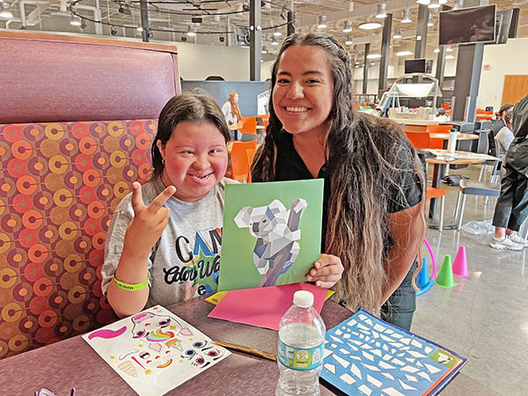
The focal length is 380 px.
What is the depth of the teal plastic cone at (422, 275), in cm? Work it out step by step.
Opposite edges: (423, 256), (423, 288)
True size across the line of sight ≈ 25.0 cm
Apparent size = 288 - 256 = 32 px
Distance from the camera = focal length × true size / apparent size = 380 × 25.0 / 32 = 296.9 cm
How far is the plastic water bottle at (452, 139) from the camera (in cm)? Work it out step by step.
Opposite edges: (454, 129), (451, 152)
True size across the line of sight ≈ 27.7 cm
Apparent size = √((454 - 451)² + (152 - 129)²) = 23 px
Distance from the camera = focal length × true size / apparent size = 380 × 27.7 / 23 = 457.7 cm
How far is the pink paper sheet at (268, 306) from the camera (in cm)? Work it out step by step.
Opposite edges: (208, 315), (324, 302)
True size across the line of sight ≈ 29.1 cm
Apparent size = √((324 - 208)² + (315 - 302)²) = 117 px
Distance from the camera = focal length × true size / apparent size = 380 × 29.1 / 117 = 94.5 cm
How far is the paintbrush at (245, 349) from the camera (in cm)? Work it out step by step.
Opposite edges: (214, 342), (277, 358)
True size across the line of sight ≈ 13.5 cm
Apparent size = √((277 - 214)² + (358 - 342)²) = 65 px
Distance from the camera = focal length × true size / apparent size = 380 × 13.5 / 65 = 78.9 cm
